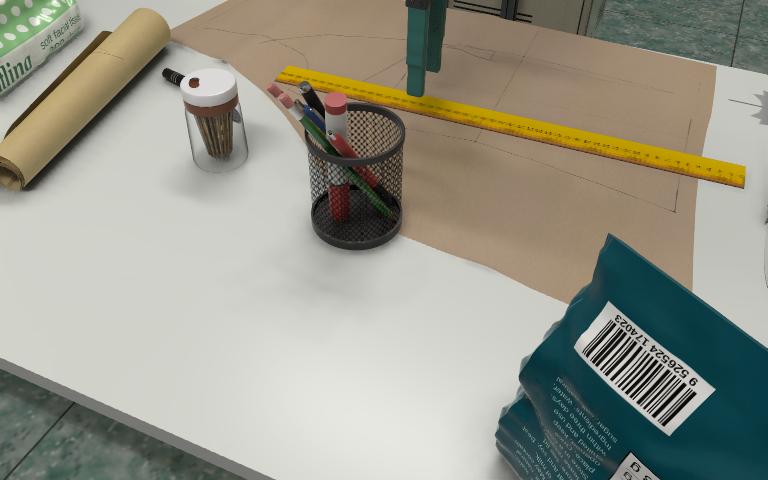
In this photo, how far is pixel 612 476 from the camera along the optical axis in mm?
379

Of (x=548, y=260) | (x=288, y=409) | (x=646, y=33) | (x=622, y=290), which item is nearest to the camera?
(x=622, y=290)

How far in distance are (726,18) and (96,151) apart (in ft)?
6.291

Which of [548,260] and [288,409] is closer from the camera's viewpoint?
[288,409]

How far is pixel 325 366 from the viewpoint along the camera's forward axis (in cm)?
53.3

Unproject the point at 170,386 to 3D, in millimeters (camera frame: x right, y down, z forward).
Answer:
(-153, 105, 518)

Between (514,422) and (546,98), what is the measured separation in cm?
46.4

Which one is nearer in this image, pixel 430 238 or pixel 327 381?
pixel 327 381

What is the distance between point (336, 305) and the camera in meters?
0.577

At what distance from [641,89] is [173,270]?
55.3cm

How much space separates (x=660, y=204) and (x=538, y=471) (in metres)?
0.339

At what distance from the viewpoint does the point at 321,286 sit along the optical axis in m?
0.592

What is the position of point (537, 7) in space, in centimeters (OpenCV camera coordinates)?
(29.1, -44.1, 136.8)

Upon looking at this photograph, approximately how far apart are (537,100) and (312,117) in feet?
1.067

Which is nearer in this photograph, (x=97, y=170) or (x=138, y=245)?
(x=138, y=245)

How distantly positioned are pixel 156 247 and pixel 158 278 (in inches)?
1.51

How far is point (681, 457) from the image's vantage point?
0.335m

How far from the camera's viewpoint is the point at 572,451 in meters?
0.397

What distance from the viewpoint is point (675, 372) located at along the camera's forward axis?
13.32 inches

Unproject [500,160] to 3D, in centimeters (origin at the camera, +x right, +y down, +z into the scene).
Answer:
(11.6, -7.9, 72.0)

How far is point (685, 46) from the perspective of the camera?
76.18 inches

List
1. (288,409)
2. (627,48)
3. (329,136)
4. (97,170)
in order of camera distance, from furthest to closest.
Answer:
1. (627,48)
2. (97,170)
3. (329,136)
4. (288,409)

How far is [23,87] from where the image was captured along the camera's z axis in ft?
2.659
